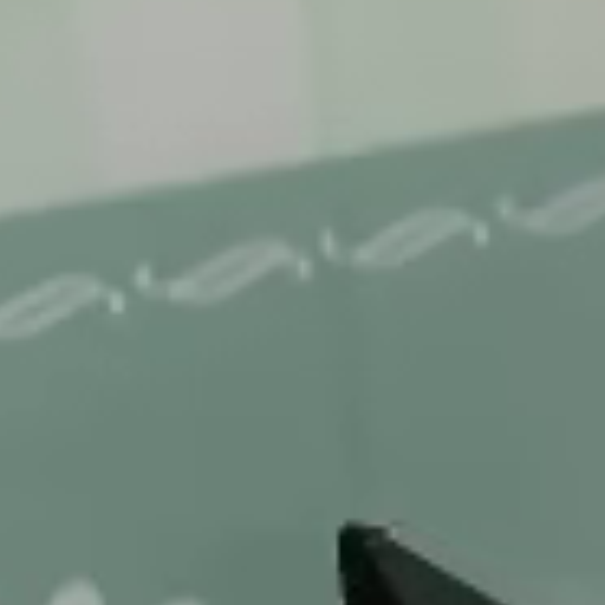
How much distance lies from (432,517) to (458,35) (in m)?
0.093

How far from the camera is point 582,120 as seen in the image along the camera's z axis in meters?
0.298

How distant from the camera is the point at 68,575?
28.7 centimetres

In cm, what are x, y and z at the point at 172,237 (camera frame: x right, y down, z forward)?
(-2.3, -1.2, 27.8)

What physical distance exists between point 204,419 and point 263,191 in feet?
0.142

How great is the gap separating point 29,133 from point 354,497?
0.311 feet

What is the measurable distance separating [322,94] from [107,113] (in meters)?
0.039

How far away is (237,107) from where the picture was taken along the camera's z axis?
10.86 inches

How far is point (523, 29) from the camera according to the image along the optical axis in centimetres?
29.0

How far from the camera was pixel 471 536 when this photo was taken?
0.312 metres

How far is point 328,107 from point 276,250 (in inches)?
1.07

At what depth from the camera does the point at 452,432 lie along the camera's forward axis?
1.001ft

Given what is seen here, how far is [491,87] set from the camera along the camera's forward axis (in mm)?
290

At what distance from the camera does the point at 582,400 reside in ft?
1.025

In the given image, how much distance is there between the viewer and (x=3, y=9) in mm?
258

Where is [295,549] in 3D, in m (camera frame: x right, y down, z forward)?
(-0.001, 0.048, 0.301)

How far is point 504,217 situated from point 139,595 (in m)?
0.098

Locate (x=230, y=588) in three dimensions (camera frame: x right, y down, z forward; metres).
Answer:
(-0.014, 0.055, 0.298)
